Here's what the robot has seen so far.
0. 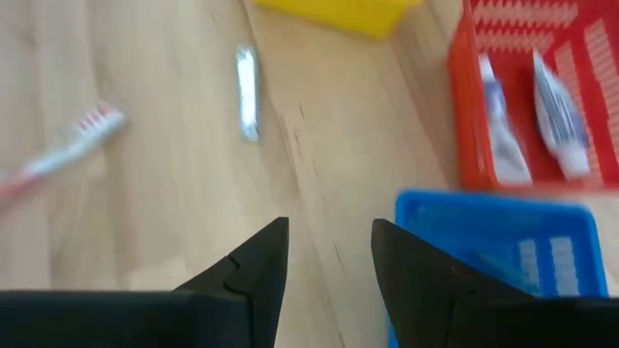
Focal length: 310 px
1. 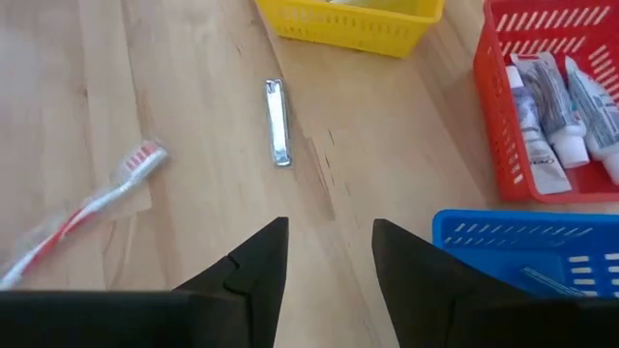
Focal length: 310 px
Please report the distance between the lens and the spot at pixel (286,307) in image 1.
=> Roughly 0.224 m.
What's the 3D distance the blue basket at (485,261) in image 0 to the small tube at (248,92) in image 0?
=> About 0.219 m apart.
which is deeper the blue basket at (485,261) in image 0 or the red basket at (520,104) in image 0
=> It's the red basket.
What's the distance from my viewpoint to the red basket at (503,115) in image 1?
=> About 0.212 m from the camera.
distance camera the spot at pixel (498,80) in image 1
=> It's 0.216 m away.
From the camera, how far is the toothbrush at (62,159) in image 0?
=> Approximately 0.244 m.
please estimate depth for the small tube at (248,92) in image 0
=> I'd estimate 0.257 m.
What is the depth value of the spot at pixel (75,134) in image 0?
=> Its depth is about 0.250 m.
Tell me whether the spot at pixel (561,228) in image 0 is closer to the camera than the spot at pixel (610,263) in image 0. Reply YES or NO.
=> YES.
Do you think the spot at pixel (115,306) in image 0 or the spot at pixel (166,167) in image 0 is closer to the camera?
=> It's the spot at pixel (115,306) in image 0.
